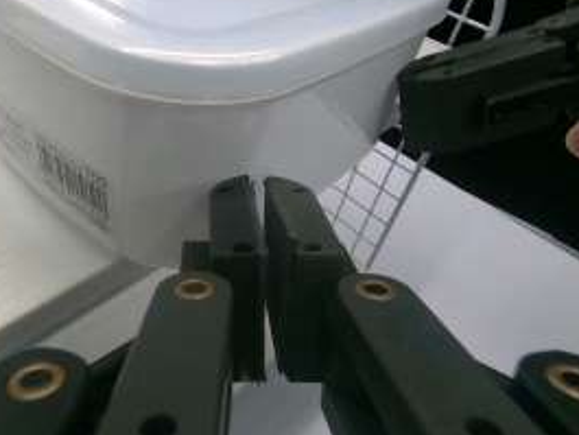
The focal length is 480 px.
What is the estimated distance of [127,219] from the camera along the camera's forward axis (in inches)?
4.39

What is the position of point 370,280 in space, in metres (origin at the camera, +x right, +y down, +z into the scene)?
(0.013, 0.010, 0.079)

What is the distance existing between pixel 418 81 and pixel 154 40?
0.082 metres

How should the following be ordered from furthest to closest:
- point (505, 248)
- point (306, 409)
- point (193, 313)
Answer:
point (505, 248)
point (306, 409)
point (193, 313)

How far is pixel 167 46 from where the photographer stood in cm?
8.7

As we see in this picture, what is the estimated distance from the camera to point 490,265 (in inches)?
18.92

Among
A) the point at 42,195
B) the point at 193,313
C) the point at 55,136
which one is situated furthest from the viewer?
the point at 42,195

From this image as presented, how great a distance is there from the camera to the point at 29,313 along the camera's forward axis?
10.3 centimetres

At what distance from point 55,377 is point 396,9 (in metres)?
0.123

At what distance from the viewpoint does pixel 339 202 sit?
49.4cm

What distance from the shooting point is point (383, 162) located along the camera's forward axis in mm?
568

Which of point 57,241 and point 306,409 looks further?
point 306,409

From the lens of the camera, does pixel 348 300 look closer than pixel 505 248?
Yes

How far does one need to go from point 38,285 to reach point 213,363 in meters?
0.073

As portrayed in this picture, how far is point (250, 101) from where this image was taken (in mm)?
98

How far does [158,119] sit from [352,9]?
6.4cm

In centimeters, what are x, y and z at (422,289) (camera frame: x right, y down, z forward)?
(11.5, 6.4, 43.4)

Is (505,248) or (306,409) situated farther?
(505,248)

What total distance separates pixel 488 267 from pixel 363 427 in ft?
1.447

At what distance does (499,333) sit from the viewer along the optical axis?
1.371 ft

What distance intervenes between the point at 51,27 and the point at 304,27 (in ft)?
0.177

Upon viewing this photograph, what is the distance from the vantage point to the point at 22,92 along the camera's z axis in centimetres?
11.5

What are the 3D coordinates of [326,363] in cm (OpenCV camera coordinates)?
(0.7, 2.7, 8.8)
